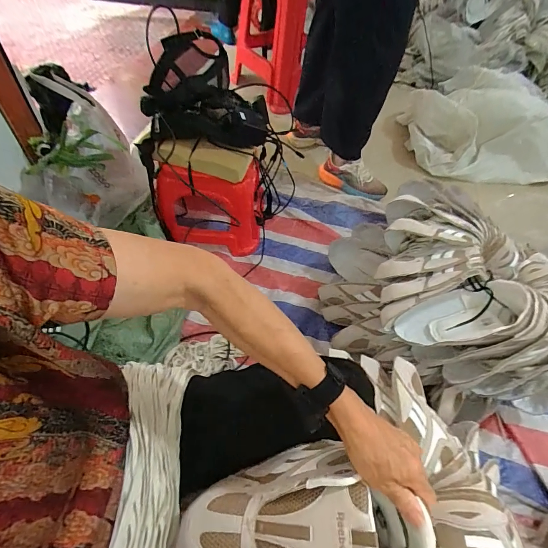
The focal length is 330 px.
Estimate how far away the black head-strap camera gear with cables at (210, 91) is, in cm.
80.6
